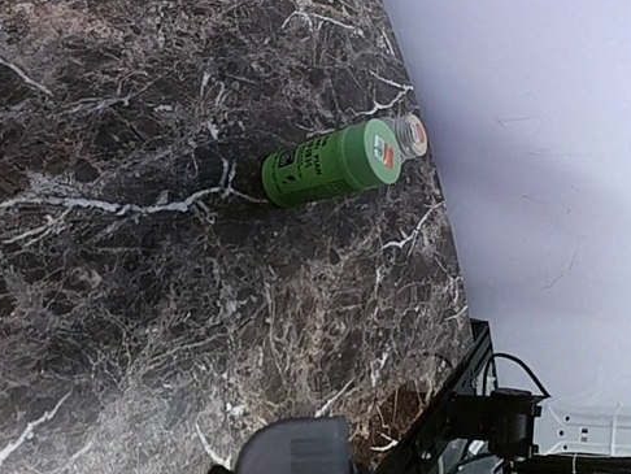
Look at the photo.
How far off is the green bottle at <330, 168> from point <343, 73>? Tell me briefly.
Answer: I get 8.6in.
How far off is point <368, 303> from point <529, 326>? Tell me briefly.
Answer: I get 15.5in.
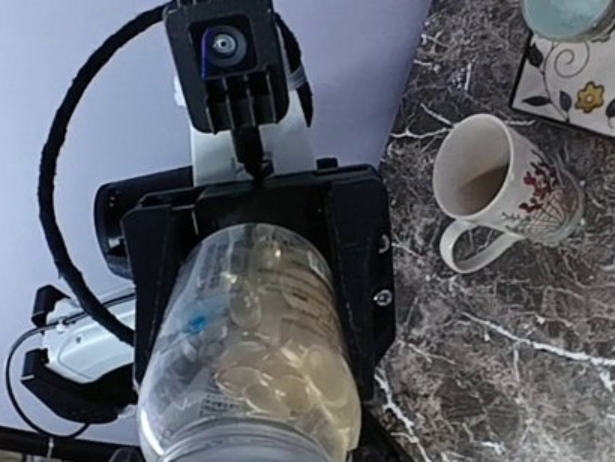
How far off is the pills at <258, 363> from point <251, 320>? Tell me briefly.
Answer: I get 0.6in.
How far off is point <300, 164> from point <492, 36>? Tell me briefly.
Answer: I get 20.4in.
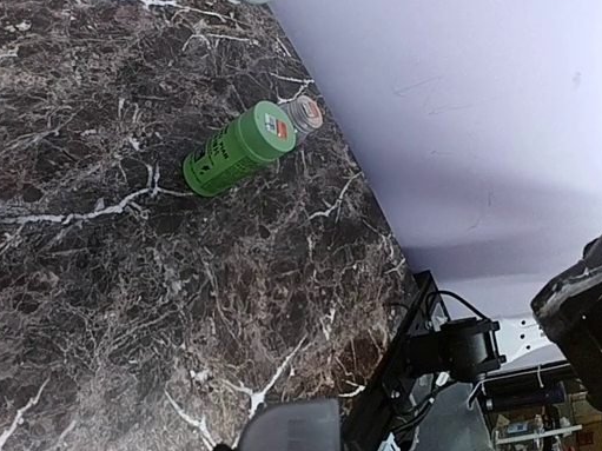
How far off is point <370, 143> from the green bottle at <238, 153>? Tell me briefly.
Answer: I get 17.3in.
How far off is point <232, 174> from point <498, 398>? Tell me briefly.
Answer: I get 30.1in.
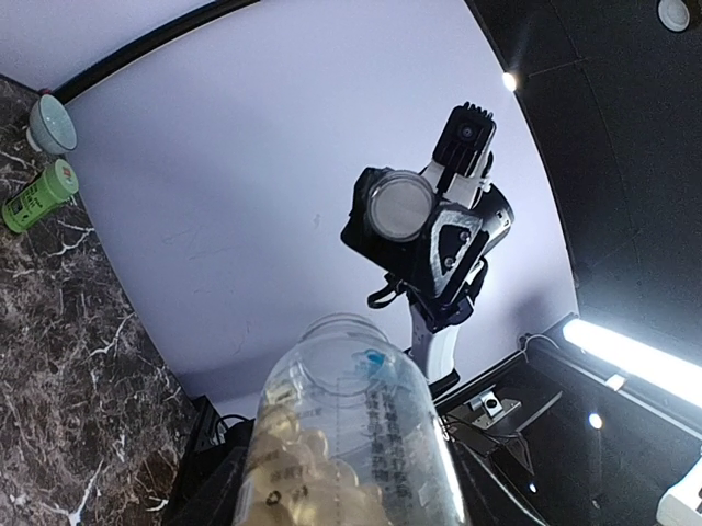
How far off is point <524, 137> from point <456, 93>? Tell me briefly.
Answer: I get 7.8in.
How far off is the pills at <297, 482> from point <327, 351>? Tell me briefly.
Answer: I get 1.7in.
